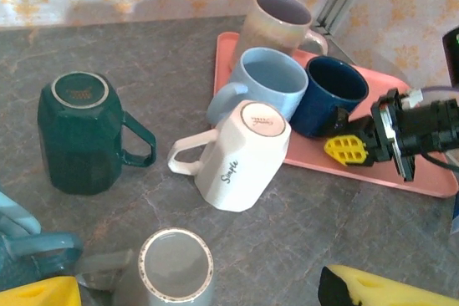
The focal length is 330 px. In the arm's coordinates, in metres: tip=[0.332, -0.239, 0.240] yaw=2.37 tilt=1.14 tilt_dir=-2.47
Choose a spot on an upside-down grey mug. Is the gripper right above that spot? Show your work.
Upside-down grey mug: pixel (171, 291)
Where the gripper would land: below the image
Error right in the image ~ 0.015 m
Error up in the image ~ 0.036 m
Image right, in the arm's axes = (cos(yaw), sin(yaw)) = (cos(2.37), sin(2.37)) = (-0.717, 0.697)
Image up, in the arm's axes = (-sin(yaw), cos(yaw)) = (-0.697, -0.717)
Move = error right * image right + error up * image up = 0.015 * (-0.717, 0.697) + 0.036 * (-0.697, -0.717) = (-0.036, -0.015) m
Target = tip + move = (0.332, -0.239) + (-0.036, -0.015) = (0.296, -0.254) m
Length of the move = sqrt((-0.036)**2 + (-0.015)**2) = 0.039 m
Lined up (within 0.02 m)? 0.039 >= 0.02, so no
